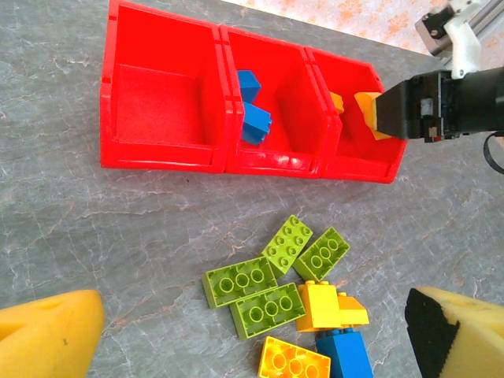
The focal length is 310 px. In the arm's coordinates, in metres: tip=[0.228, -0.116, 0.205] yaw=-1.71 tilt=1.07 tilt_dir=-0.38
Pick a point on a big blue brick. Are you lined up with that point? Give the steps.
Big blue brick: at (257, 118)
Where the gripper would land, going straight down: (159, 354)
Offset right in the image ≈ 0.074 m
Offset up in the image ≈ 0.255 m
Image right, in the arm's axes = (cos(yaw), sin(yaw)) = (cos(-1.71), sin(-1.71)) = (-0.139, -0.990)
Image up, in the arm's axes = (-sin(yaw), cos(yaw)) = (0.990, -0.139)
Move = offset right × image right + offset up × image up = 0.074 × (-0.139, -0.990) + 0.255 × (0.990, -0.139) = (0.242, -0.109) m
New position = tip + move = (0.228, -0.116) + (0.242, -0.109) = (0.470, -0.225) m
Distance to move = √(0.242² + (-0.109)²) = 0.265 m
Lined up (within 0.02 m)? 0.265 ≥ 0.02, so no
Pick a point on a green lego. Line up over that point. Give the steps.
Green lego: at (263, 311)
Where the gripper would land, going straight down: (159, 354)
Offset right in the image ≈ 0.084 m
Offset up in the image ≈ 0.036 m
Image right, in the arm's axes = (cos(yaw), sin(yaw)) = (cos(-1.71), sin(-1.71)) = (-0.139, -0.990)
Image up, in the arm's axes = (-sin(yaw), cos(yaw)) = (0.990, -0.139)
Move = offset right × image right + offset up × image up = 0.084 × (-0.139, -0.990) + 0.036 × (0.990, -0.139) = (0.024, -0.088) m
New position = tip + move = (0.228, -0.116) + (0.024, -0.088) = (0.252, -0.204) m
Distance to move = √(0.024² + (-0.088)²) = 0.091 m
Lined up to begin with (within 0.02 m)? 0.091 ≥ 0.02, so no
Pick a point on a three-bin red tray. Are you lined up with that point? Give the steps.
Three-bin red tray: at (172, 104)
Where the gripper would land, going straight down: (159, 354)
Offset right in the image ≈ -0.026 m, after correcting for the viewing angle (in raw pixels, the point is right of the landing spot)
Offset up in the image ≈ 0.274 m
Image right, in the arm's axes = (cos(yaw), sin(yaw)) = (cos(-1.71), sin(-1.71)) = (-0.139, -0.990)
Image up, in the arm's axes = (-sin(yaw), cos(yaw)) = (0.990, -0.139)
Move = offset right × image right + offset up × image up = -0.026 × (-0.139, -0.990) + 0.274 × (0.990, -0.139) = (0.275, -0.012) m
New position = tip + move = (0.228, -0.116) + (0.275, -0.012) = (0.503, -0.128) m
Distance to move = √(0.275² + (-0.012)²) = 0.275 m
Lined up (within 0.02 m)? 0.275 ≥ 0.02, so no
